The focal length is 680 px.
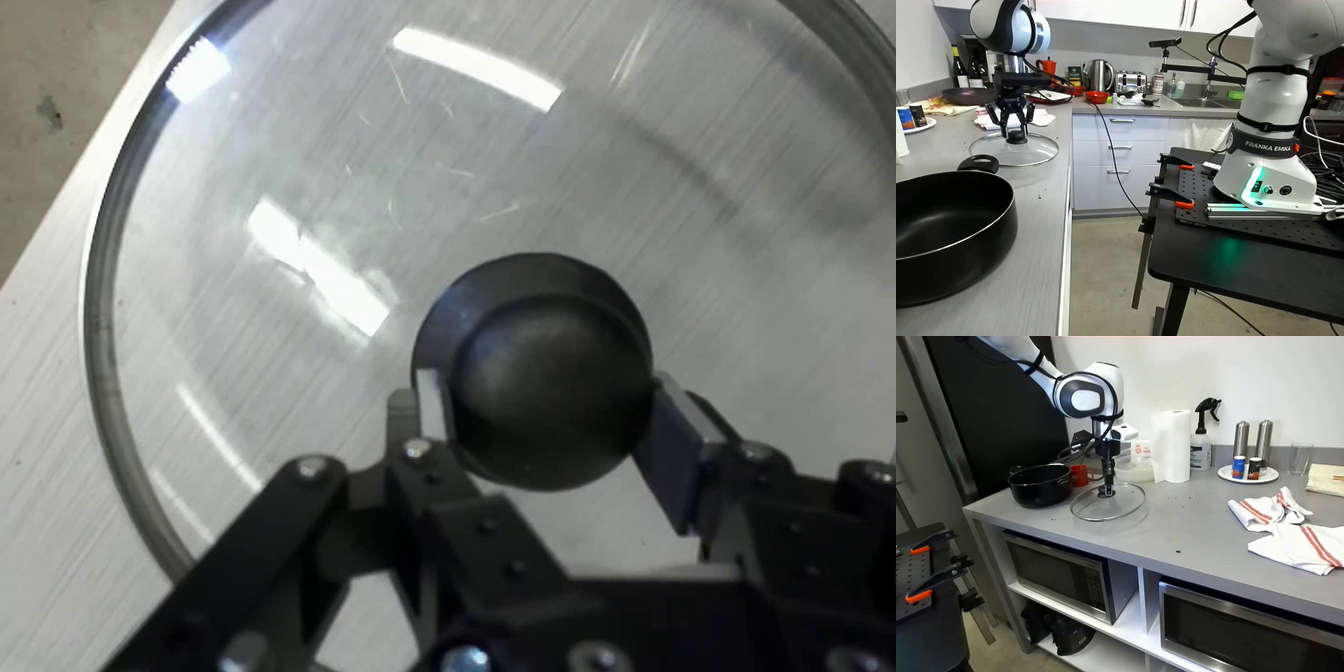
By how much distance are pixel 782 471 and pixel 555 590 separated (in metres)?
0.060

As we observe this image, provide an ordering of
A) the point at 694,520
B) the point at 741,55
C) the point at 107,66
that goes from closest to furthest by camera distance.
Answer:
the point at 694,520
the point at 741,55
the point at 107,66

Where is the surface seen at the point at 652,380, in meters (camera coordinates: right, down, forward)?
(0.046, 0.010, 0.159)

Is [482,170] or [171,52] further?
[482,170]

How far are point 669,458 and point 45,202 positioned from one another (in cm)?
125.1

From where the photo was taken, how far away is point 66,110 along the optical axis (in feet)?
3.588

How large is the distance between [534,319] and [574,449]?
3.0 cm

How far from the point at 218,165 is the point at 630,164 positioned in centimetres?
14.9

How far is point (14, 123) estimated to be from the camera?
1.092 meters

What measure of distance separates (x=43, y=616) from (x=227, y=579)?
25.4 cm

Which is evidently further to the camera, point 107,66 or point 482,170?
point 107,66

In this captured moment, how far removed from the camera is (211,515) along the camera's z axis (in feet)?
0.915

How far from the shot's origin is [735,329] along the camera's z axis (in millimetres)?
271

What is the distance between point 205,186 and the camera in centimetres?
24.5

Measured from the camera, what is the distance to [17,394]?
10.13 inches

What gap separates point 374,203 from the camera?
25.1 centimetres

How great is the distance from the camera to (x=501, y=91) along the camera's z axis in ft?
0.799

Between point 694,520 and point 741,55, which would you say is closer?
point 694,520

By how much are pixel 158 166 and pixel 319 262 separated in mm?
66

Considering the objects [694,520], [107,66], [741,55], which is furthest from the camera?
[107,66]

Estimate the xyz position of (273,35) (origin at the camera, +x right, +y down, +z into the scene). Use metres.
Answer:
(-0.061, -0.104, 0.234)

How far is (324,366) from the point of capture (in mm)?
266

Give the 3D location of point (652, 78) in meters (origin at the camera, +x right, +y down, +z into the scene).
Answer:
(0.072, -0.091, 0.246)
